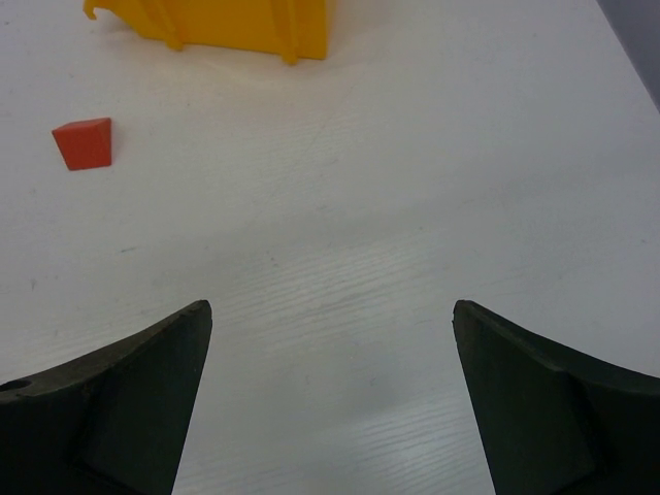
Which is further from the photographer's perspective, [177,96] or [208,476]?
[177,96]

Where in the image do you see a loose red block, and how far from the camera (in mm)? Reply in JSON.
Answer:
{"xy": [84, 142], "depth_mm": 273}

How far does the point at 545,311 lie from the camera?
25.8cm

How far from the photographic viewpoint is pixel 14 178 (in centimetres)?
27.9

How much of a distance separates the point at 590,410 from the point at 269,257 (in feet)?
0.708

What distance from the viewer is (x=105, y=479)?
0.266 feet

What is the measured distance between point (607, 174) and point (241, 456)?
0.306 meters

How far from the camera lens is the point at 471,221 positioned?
27.4cm

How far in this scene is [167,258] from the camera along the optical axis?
0.868 feet

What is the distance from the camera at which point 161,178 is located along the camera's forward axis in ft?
0.914

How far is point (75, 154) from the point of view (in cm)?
27.5

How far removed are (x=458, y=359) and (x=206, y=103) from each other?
24.7 cm

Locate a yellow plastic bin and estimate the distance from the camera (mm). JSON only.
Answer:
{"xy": [217, 26], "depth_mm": 286}

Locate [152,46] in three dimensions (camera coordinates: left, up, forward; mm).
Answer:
(142, 157, 305)

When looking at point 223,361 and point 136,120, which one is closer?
point 223,361

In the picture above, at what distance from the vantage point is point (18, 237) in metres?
0.268

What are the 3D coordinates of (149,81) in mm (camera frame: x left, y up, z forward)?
(140, 127, 298)

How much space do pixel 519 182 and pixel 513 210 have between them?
23mm

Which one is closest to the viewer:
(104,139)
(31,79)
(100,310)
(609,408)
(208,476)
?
(609,408)
